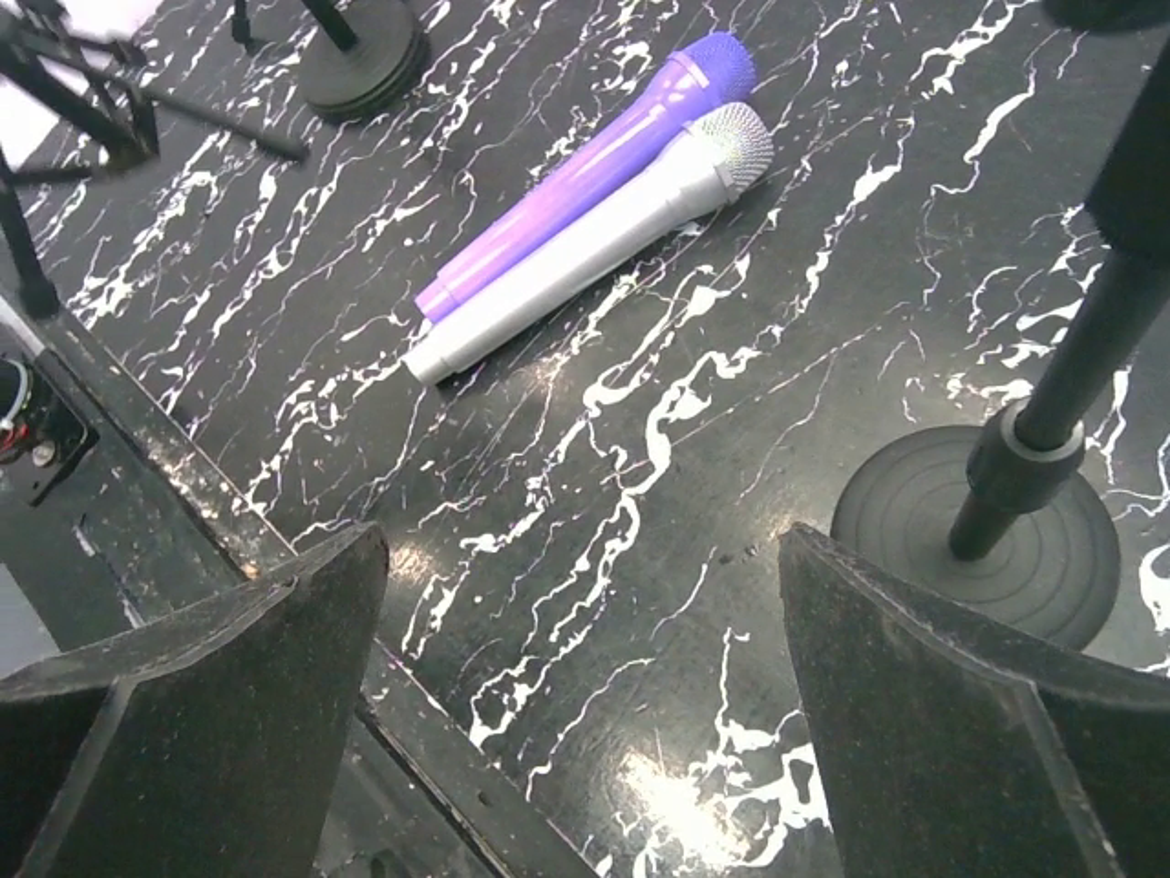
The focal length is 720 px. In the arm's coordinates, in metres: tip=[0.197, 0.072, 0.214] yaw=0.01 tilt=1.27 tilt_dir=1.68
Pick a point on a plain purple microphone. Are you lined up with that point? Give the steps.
Plain purple microphone: pixel (708, 74)
Going straight down, the gripper lands at: (724, 649)
Error right in the picture ≈ 0.021 m (as if seen from straight overhead; perspective puts the point's pixel left of the landing spot)
Error up in the picture ≈ 0.297 m
Picture right, in the arm's axes = (cos(yaw), sin(yaw)) = (cos(0.01), sin(0.01)) = (1.000, 0.010)
Picture up, in the arm's axes = (-sin(yaw), cos(yaw)) = (-0.010, 1.000)
Move = error right × picture right + error up × picture up = 0.021 × (1.000, 0.010) + 0.297 × (-0.010, 1.000) = (0.018, 0.297) m
Goal = tip + move = (0.197, 0.072) + (0.018, 0.297) = (0.215, 0.369) m
Distance to move = √(0.018² + 0.297²) = 0.298 m
Lined up (within 0.02 m)? 0.298 ≥ 0.02, so no
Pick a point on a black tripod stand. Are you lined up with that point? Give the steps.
Black tripod stand: pixel (1017, 502)
Going straight down, the gripper lands at: (724, 649)
Error right in the picture ≈ 0.101 m
Error up in the picture ≈ 0.022 m
Picture right, in the arm's axes = (cos(yaw), sin(yaw)) = (cos(0.01), sin(0.01)) = (1.000, 0.010)
Picture up, in the arm's axes = (-sin(yaw), cos(yaw)) = (-0.010, 1.000)
Move = error right × picture right + error up × picture up = 0.101 × (1.000, 0.010) + 0.022 × (-0.010, 1.000) = (0.101, 0.023) m
Goal = tip + move = (0.197, 0.072) + (0.101, 0.023) = (0.298, 0.095) m
Distance to move = √(0.101² + 0.023²) = 0.104 m
Lined up (within 0.02 m)? 0.104 ≥ 0.02, so no
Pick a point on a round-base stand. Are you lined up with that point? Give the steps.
Round-base stand: pixel (1050, 580)
Going straight down, the gripper lands at: (724, 649)
Error right in the picture ≈ 0.132 m
Error up in the picture ≈ 0.019 m
Picture right, in the arm's axes = (cos(yaw), sin(yaw)) = (cos(0.01), sin(0.01)) = (1.000, 0.010)
Picture up, in the arm's axes = (-sin(yaw), cos(yaw)) = (-0.010, 1.000)
Move = error right × picture right + error up × picture up = 0.132 × (1.000, 0.010) + 0.019 × (-0.010, 1.000) = (0.132, 0.020) m
Goal = tip + move = (0.197, 0.072) + (0.132, 0.020) = (0.329, 0.092) m
Distance to move = √(0.132² + 0.020²) = 0.134 m
Lined up (within 0.02 m)? 0.134 ≥ 0.02, so no
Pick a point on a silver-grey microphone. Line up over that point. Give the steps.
Silver-grey microphone: pixel (704, 169)
Going straight down, the gripper lands at: (724, 649)
Error right in the picture ≈ 0.014 m (as if seen from straight overhead; perspective puts the point's pixel left of the landing spot)
Error up in the picture ≈ 0.237 m
Picture right, in the arm's axes = (cos(yaw), sin(yaw)) = (cos(0.01), sin(0.01)) = (1.000, 0.010)
Picture up, in the arm's axes = (-sin(yaw), cos(yaw)) = (-0.010, 1.000)
Move = error right × picture right + error up × picture up = 0.014 × (1.000, 0.010) + 0.237 × (-0.010, 1.000) = (0.012, 0.237) m
Goal = tip + move = (0.197, 0.072) + (0.012, 0.237) = (0.209, 0.309) m
Distance to move = √(0.012² + 0.237²) = 0.237 m
Lined up to begin with (within 0.02 m)? 0.237 ≥ 0.02, so no
